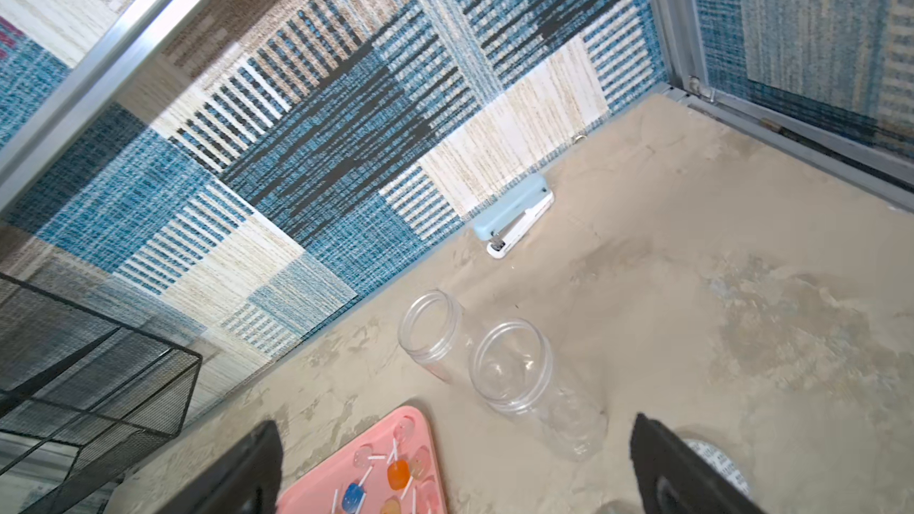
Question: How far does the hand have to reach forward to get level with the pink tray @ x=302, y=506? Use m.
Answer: 0.170 meters.

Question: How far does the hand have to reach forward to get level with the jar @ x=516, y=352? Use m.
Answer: 0.118 meters.

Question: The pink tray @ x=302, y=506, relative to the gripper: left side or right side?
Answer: Left.

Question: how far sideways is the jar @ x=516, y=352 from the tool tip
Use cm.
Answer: 3.6 centimeters to the right.

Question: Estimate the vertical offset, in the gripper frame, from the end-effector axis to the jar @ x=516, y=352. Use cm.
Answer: 7.8 centimeters down.

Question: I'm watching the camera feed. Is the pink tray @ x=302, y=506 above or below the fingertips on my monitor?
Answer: Below.

